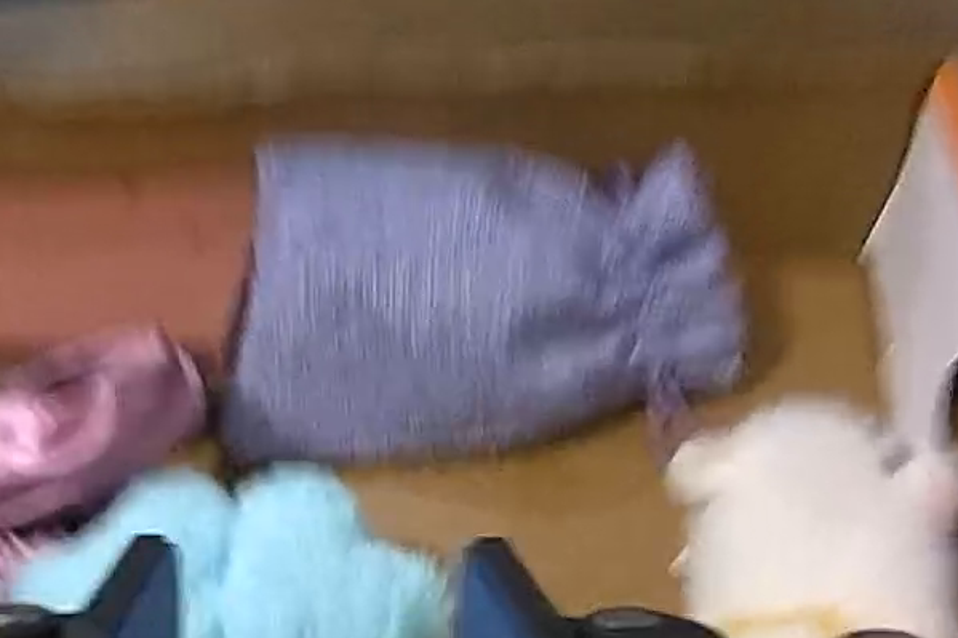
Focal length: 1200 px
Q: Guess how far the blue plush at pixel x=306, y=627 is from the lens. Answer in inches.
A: about 9.1in
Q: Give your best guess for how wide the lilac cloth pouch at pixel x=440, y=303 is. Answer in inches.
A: about 3.2in
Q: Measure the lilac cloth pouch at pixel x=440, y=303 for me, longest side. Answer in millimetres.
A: about 128mm
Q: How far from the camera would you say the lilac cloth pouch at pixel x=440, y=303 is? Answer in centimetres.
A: about 29.6cm
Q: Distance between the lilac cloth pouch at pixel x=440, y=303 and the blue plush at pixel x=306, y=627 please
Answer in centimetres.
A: about 9.7cm
